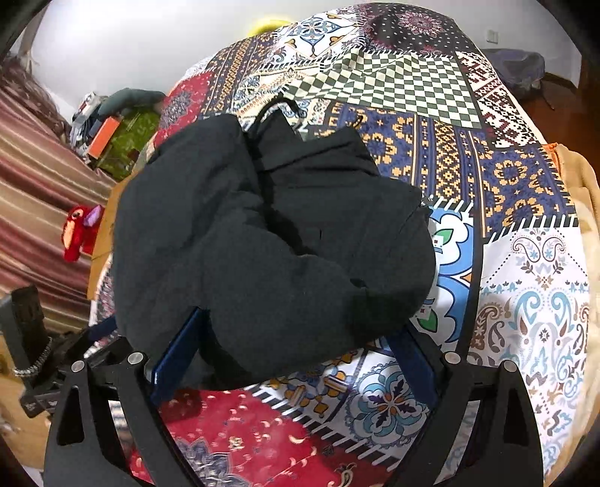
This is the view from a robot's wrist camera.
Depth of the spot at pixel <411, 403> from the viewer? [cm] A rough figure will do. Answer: ~10 centimetres
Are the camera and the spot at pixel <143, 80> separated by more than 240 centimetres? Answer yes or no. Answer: no
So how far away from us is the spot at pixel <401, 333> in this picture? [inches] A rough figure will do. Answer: ~3 inches
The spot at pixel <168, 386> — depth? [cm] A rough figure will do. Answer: ~6 centimetres
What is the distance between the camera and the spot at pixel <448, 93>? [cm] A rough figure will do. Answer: ~21 centimetres
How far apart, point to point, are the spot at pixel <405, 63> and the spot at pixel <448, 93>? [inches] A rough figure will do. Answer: ~4 inches
